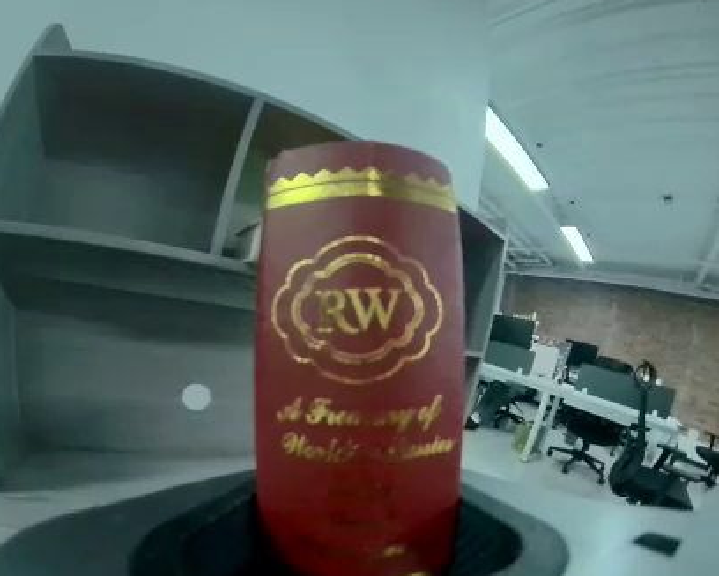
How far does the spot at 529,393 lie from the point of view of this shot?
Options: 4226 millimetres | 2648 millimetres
2648 millimetres

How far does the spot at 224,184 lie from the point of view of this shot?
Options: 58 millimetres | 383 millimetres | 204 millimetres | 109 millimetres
383 millimetres

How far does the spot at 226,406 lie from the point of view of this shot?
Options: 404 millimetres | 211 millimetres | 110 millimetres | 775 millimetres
404 millimetres

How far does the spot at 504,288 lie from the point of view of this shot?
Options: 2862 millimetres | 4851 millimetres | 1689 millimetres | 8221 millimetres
4851 millimetres

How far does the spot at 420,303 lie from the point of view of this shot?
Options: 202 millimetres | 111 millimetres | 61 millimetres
61 millimetres

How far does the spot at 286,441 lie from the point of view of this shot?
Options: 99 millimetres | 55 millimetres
55 millimetres

